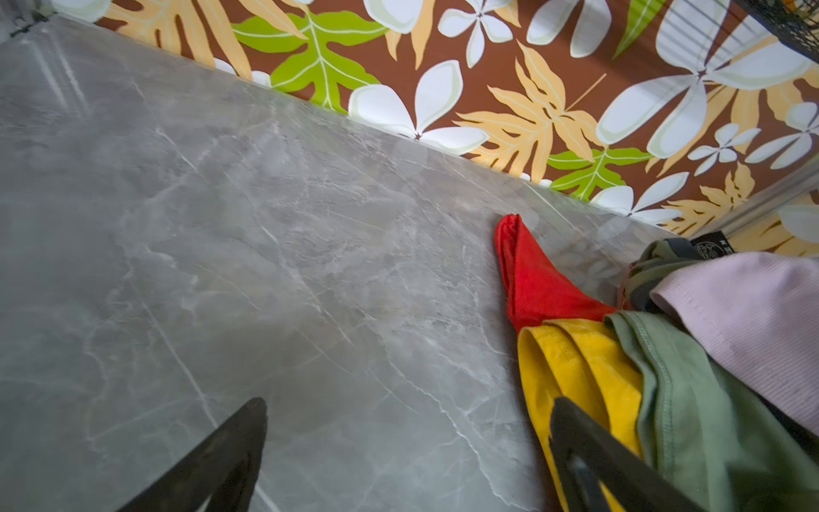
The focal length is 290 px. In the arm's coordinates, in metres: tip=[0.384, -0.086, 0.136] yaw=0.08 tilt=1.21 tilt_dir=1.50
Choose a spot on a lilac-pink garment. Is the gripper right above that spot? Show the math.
Lilac-pink garment: at (743, 299)
Going straight down, the gripper lands at: (333, 467)
Error right in the picture ≈ 0.290 m
Error up in the picture ≈ 0.099 m
Picture right, in the arm's axes = (cos(yaw), sin(yaw)) = (cos(0.08), sin(0.08)) = (0.997, 0.080)
Picture up, in the arm's axes = (-sin(yaw), cos(yaw)) = (-0.080, 0.997)
Move = error right · picture right + error up · picture up = 0.290 · (0.997, 0.080) + 0.099 · (-0.080, 0.997) = (0.281, 0.122) m
Goal = tip + move = (0.384, -0.086) + (0.281, 0.122) = (0.665, 0.036) m
Distance to move = √(0.281² + 0.122²) = 0.306 m
Lined up (within 0.02 m)? 0.306 ≥ 0.02, so no
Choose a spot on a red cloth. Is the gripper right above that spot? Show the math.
Red cloth: at (544, 297)
Going straight down, the gripper lands at: (333, 467)
Error right in the picture ≈ 0.190 m
Error up in the picture ≈ 0.138 m
Picture right, in the arm's axes = (cos(yaw), sin(yaw)) = (cos(0.08), sin(0.08)) = (0.997, 0.080)
Picture up, in the arm's axes = (-sin(yaw), cos(yaw)) = (-0.080, 0.997)
Move = error right · picture right + error up · picture up = 0.190 · (0.997, 0.080) + 0.138 · (-0.080, 0.997) = (0.178, 0.153) m
Goal = tip + move = (0.384, -0.086) + (0.178, 0.153) = (0.562, 0.067) m
Distance to move = √(0.178² + 0.153²) = 0.235 m
Lined up (within 0.02 m)? 0.235 ≥ 0.02, so no
